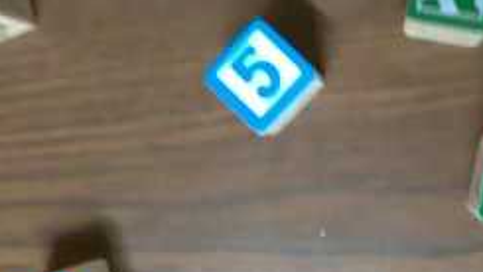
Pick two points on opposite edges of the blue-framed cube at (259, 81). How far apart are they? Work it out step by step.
Real size ≈ 3.0 cm
Edges: (232, 109), (293, 48)
Size in pixels = √((293 − 232)² + (109 − 48)²) = 86 px
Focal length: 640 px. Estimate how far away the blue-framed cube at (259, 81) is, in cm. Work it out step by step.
Distance = focal length × real size ÷ size in pixels = 640 × 3.0 ÷ 86 = 22.3 cm
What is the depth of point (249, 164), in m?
0.259
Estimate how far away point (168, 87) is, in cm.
26.1
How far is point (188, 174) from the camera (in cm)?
26.3
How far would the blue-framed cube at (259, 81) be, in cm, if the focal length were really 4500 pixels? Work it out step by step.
Distance = focal length × real size ÷ size in pixels = 4500 × 3.0 ÷ 86 = 157.0 cm
